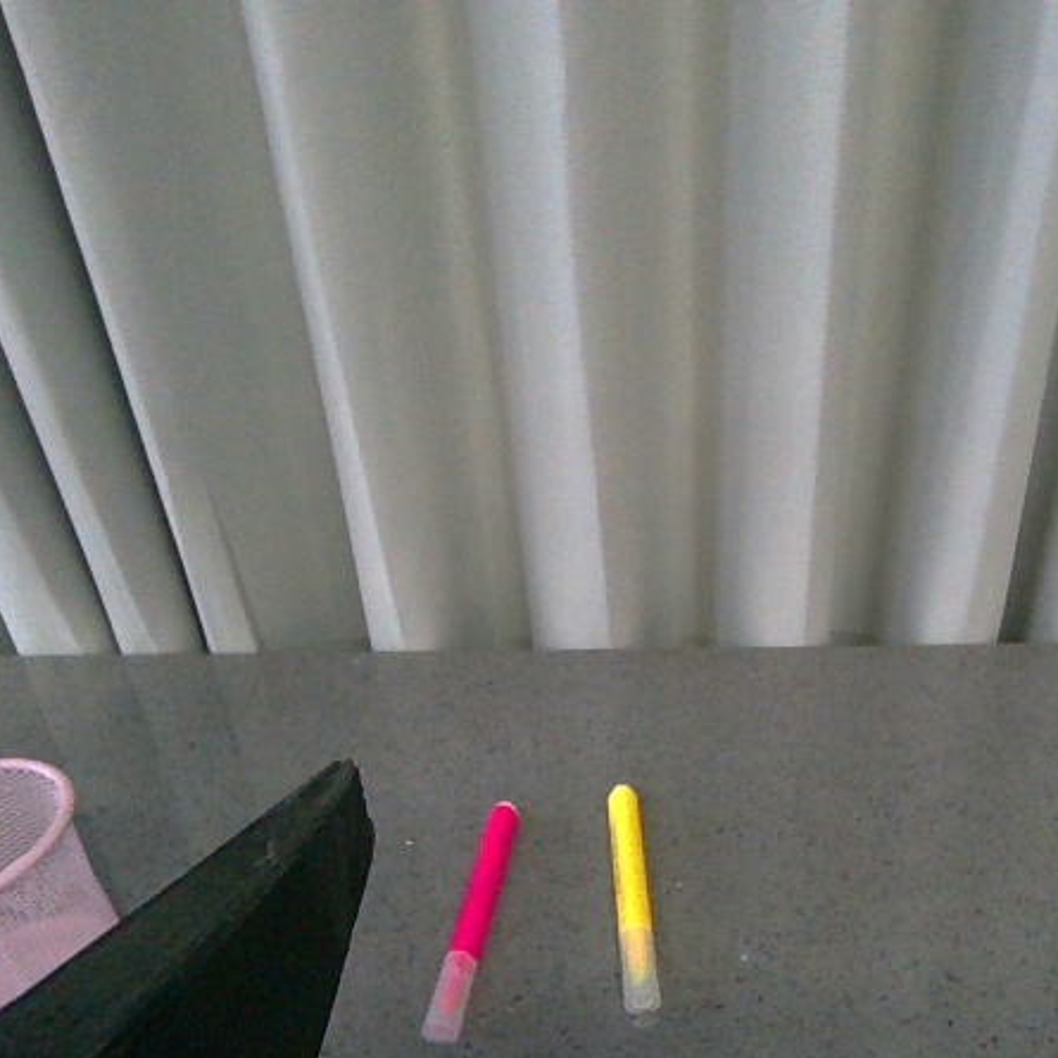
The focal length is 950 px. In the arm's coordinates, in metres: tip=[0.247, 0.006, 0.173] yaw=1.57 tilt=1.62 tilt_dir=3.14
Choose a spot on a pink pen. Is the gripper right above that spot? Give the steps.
Pink pen: pixel (476, 914)
Where the gripper would land: below the picture
Offset right in the picture: about -0.105 m
Offset up in the picture: about 0.246 m
Picture right, in the arm's axes = (cos(yaw), sin(yaw)) = (cos(1.57), sin(1.57)) = (0.001, 1.000)
Picture up, in the arm's axes = (-sin(yaw), cos(yaw)) = (-1.000, 0.001)
Move = offset right * picture right + offset up * picture up = -0.105 * (0.001, 1.000) + 0.246 * (-1.000, 0.001) = (-0.246, -0.105) m
New position = tip + move = (0.247, 0.006) + (-0.246, -0.105) = (0.001, -0.099) m
Distance to move = sqrt((-0.246)^2 + (-0.105)^2) = 0.267 m
Lined up (within 0.02 m)? 0.267 >= 0.02, so no
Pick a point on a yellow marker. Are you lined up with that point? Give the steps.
Yellow marker: pixel (633, 899)
Where the gripper would land: below the picture
Offset right in the picture: about -0.031 m
Offset up in the picture: about 0.252 m
Picture right, in the arm's axes = (cos(yaw), sin(yaw)) = (cos(1.57), sin(1.57)) = (0.001, 1.000)
Picture up, in the arm's axes = (-sin(yaw), cos(yaw)) = (-1.000, 0.001)
Move = offset right * picture right + offset up * picture up = -0.031 * (0.001, 1.000) + 0.252 * (-1.000, 0.001) = (-0.252, -0.031) m
New position = tip + move = (0.247, 0.006) + (-0.252, -0.031) = (-0.005, -0.025) m
Distance to move = sqrt((-0.252)^2 + (-0.031)^2) = 0.254 m
Lined up (within 0.02 m)? 0.254 >= 0.02, so no
